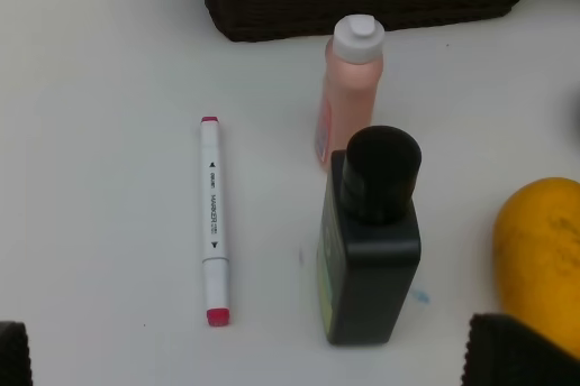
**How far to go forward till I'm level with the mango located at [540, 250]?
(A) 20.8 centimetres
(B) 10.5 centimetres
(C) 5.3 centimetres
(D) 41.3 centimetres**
A

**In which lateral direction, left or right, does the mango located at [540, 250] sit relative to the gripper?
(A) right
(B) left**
A

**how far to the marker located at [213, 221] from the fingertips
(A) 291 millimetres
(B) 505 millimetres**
A

